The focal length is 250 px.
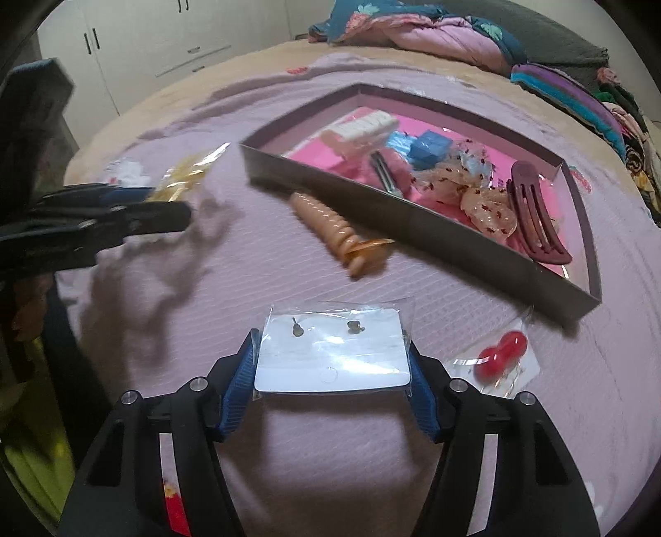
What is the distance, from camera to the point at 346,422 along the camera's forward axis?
10.8 cm

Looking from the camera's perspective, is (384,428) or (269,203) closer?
(384,428)

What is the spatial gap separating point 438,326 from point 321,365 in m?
0.07

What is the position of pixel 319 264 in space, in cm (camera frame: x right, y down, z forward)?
(-0.6, -0.4, 15.9)

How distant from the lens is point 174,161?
0.25m

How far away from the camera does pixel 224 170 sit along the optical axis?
22.7 centimetres

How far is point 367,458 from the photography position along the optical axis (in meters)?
0.10

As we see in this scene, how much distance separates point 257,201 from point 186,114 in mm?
337

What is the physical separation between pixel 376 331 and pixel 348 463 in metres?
0.07

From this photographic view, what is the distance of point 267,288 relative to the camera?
151 millimetres

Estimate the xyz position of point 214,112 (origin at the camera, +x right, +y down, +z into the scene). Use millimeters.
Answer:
(-190, -265, 332)

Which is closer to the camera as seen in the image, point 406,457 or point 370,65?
point 406,457

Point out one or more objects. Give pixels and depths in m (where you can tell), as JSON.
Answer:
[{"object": "white earring card", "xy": [332, 355], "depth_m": 0.097}, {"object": "peach spiral hair tie", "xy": [331, 227]}]

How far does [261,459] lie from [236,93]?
20.26 inches

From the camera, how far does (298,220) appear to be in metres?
0.18

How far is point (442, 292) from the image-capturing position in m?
0.14

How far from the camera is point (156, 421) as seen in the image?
57 mm

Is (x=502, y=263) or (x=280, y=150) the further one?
(x=280, y=150)
